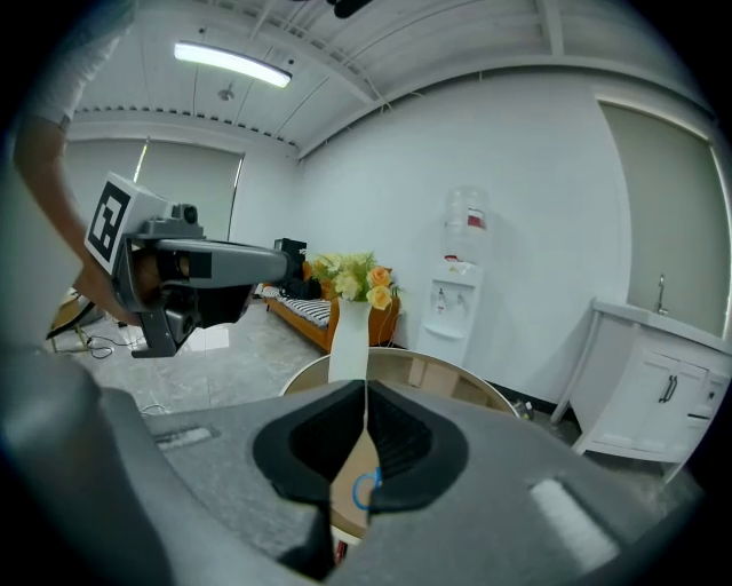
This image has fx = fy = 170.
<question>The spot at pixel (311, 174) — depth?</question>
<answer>about 8.4 ft</answer>
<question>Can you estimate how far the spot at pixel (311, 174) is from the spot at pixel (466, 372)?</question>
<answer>about 11.0 ft</answer>
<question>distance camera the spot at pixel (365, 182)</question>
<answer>about 5.8 ft</answer>
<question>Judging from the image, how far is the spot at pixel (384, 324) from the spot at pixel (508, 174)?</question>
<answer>about 4.9 ft</answer>
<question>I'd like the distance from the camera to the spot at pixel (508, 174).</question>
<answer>about 2.8 ft</answer>
